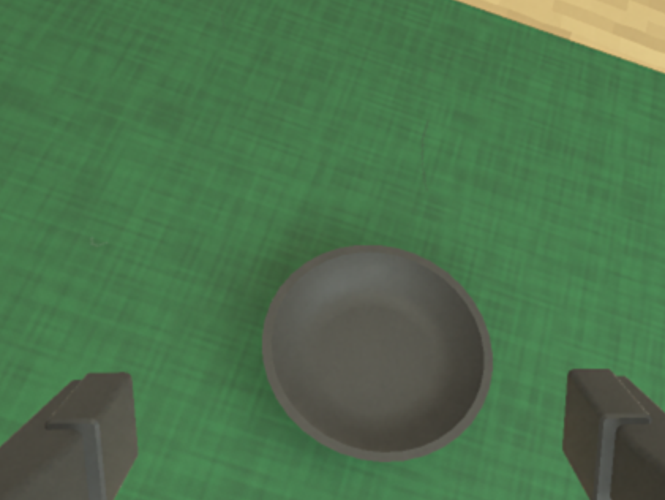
Please tell me the depth of the bowl near (376,353) as seen from the camera. Roughly is fine.
roughly 28 cm
Depth-wise, how much farther is pixel (304,178) than pixel (277,363)? Roughly is fine.
roughly 5 cm
Give the depth of pixel (184,356) relative to the camera. Roughly is fine.
roughly 27 cm
Along the viewing direction, how far away is pixel (479,117)? Roughly is fine.
roughly 34 cm
What's the distance between pixel (277,363) and the bowl near (376,353)? Roughly is fine.
roughly 4 cm
Distance between pixel (305,214) and pixel (383,380) please
Roughly is fine.
roughly 7 cm
